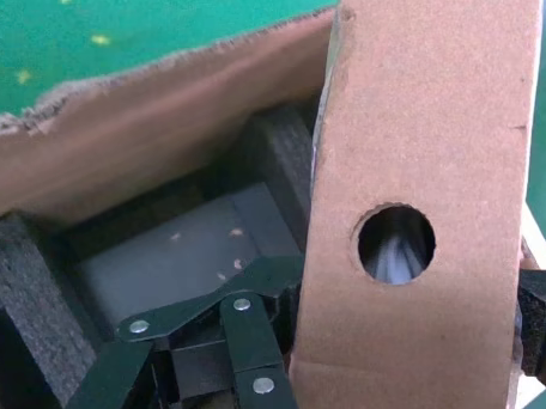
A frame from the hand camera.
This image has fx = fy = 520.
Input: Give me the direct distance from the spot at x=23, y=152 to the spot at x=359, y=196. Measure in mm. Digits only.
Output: 295
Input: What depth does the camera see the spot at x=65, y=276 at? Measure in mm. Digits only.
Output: 493
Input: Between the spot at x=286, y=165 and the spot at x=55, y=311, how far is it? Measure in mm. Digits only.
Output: 228
